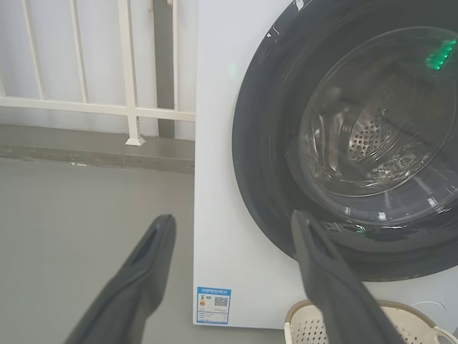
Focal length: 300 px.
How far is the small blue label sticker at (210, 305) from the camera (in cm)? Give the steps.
True span ≈ 6.2 cm
Edge pixels: (197, 305), (229, 307)
Span in pixels = sqrt((229 - 197)^2 + (307 - 305)^2) = 32 px
Depth = focal length * true span / span in pixels = 300 * 6.2 / 32 = 58.1 cm
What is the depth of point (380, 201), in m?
0.523
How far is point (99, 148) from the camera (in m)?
1.214
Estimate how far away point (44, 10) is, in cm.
105.7
